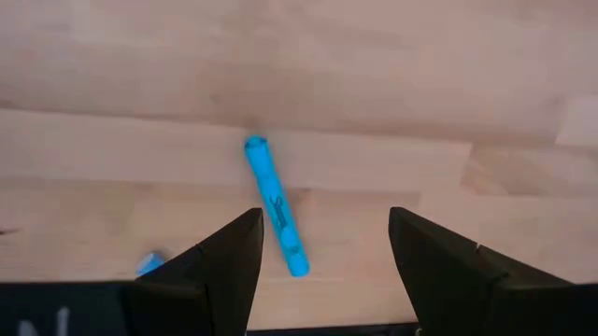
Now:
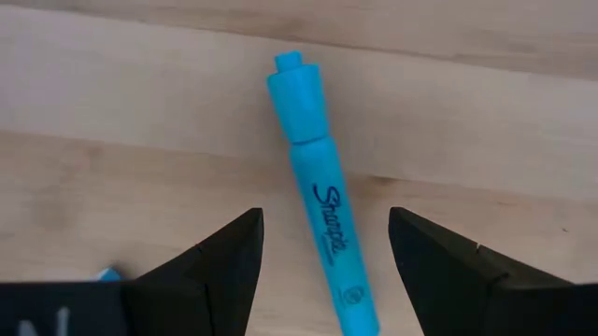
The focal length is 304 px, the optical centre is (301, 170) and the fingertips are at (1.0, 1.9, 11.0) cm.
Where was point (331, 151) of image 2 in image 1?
[276, 180]
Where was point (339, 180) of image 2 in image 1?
[282, 193]
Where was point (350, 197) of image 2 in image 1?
[288, 200]
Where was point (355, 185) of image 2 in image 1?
[290, 193]
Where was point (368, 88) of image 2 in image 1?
[293, 146]
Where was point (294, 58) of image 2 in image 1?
[257, 140]
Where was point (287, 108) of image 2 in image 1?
[253, 163]
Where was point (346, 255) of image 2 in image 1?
[287, 230]
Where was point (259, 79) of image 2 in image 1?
[236, 147]
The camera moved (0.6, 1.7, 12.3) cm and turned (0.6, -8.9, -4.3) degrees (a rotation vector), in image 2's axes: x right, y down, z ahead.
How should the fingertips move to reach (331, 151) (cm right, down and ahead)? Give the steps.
Same point in image 1: (276, 180)
Lens distortion: small
With the camera's turn undone = (276, 180) rotated by (-0.6, 8.9, 4.3) degrees = (322, 183)
Disparity in y = 183 - 151 = 32 px
Pixels from centre = 183 - 170 = 13 px
Depth = (focal length * move down - pixels from centre * move ahead) / disparity = (304 * 1.7 - 13 * 12.3) / 32 = (516.8 - 159.9) / 32 = 356.9 / 32 = 11.2 cm
Right of the camera = (x - centre x) * depth / focal length = (331 - 301) * 11.2 / 304 = 1.1 cm
Down from the camera = (y - centre y) * depth / focal length = (151 - 170) * 11.2 / 304 = -0.7 cm
Offset = (right, down, depth) - fingertips = (1.1, -0.7, 11.2) - (1.0, 1.9, 11.0) = (0.1, -2.6, 0.2) cm
Between the fingers? no
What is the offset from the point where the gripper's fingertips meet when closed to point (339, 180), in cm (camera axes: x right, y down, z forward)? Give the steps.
Same point in image 1: (282, 193)
Lens distortion: small, but the shift is too small to rely on once the turn is undone
Depth: about 11.2 cm
Right of the camera = (x - centre x) * depth / focal length = (339 - 301) * 11.2 / 304 = 1.4 cm
Down from the camera = (y - centre y) * depth / focal length = (180 - 170) * 11.2 / 304 = 0.4 cm
Offset = (right, down, depth) - fingertips = (1.4, 0.4, 11.2) - (1.0, 1.9, 11.0) = (0.4, -1.5, 0.2) cm
Between the fingers? maybe
